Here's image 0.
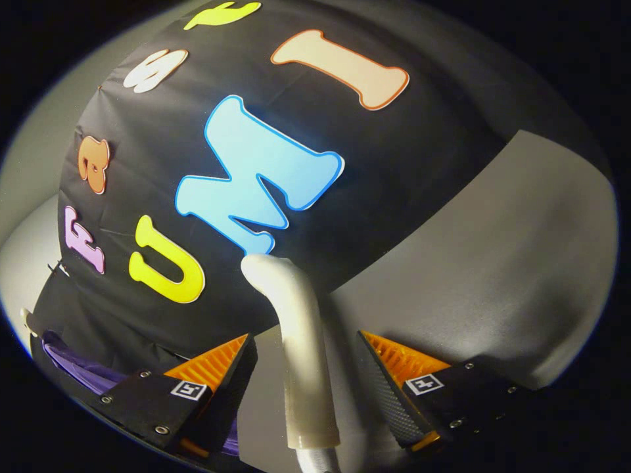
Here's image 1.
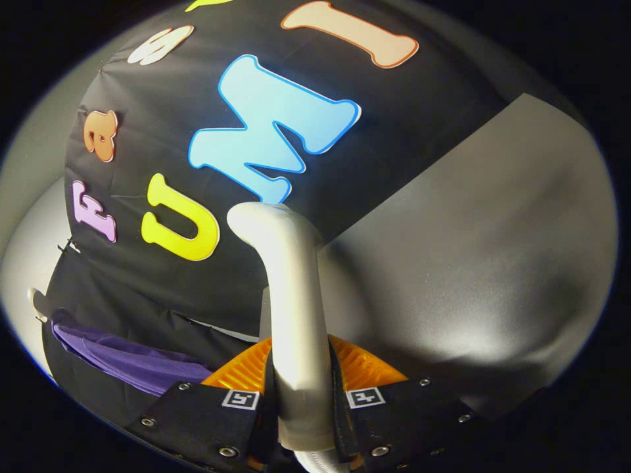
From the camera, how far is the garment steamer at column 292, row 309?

0.112 m

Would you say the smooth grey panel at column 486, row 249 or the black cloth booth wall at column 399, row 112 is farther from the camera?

the black cloth booth wall

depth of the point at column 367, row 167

0.423 m

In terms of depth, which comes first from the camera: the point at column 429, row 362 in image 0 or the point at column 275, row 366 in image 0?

the point at column 429, row 362 in image 0

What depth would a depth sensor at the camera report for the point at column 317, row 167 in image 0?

0.393 m

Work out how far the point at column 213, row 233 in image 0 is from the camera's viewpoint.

0.479 m

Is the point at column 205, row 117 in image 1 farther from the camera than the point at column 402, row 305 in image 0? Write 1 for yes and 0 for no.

1

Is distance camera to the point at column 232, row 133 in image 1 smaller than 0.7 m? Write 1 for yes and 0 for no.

1

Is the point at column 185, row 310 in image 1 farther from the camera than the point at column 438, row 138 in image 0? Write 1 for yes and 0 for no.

1

